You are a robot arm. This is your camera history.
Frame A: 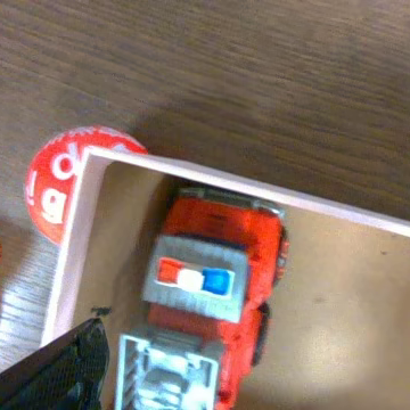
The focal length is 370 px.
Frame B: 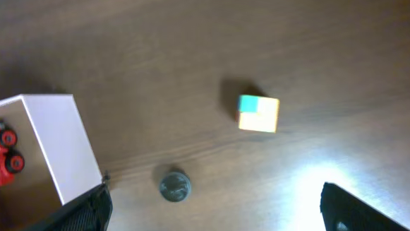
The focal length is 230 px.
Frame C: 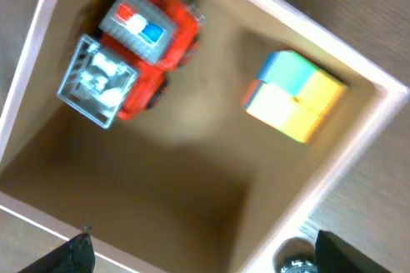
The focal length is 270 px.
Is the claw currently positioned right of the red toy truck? Yes
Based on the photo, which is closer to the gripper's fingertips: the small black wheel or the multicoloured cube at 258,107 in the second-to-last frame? multicoloured cube
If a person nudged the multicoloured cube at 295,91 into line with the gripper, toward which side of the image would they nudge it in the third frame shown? left
